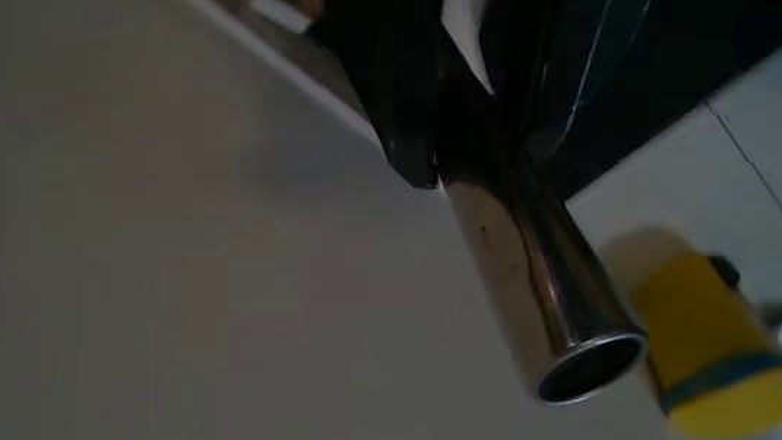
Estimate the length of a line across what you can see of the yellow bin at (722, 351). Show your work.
Real span ~ 19.4 cm
Edge pixels: (660, 403), (757, 322)
Span in pixels = sqrt((757 - 660)**2 + (403 - 322)**2) = 126 px
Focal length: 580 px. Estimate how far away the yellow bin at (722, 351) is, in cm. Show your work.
Depth = focal length * real span / span in pixels = 580 * 19.4 / 126 = 89.3 cm
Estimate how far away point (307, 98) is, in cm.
65.8
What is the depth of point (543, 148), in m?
0.09
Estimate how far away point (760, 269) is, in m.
1.06
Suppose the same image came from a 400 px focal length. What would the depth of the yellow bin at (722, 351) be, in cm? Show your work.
Depth = focal length * real span / span in pixels = 400 * 19.4 / 126 = 61.6 cm
